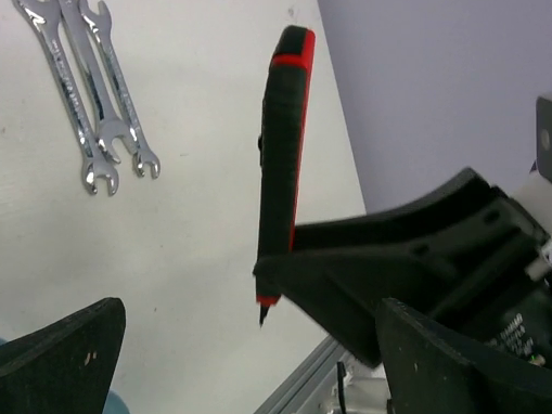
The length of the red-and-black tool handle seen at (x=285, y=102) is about 10 cm.
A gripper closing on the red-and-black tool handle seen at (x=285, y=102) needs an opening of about 2 cm.
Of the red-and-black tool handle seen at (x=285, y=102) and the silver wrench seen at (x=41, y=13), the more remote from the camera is the silver wrench.
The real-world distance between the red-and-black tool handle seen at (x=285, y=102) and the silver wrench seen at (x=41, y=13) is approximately 25 cm.
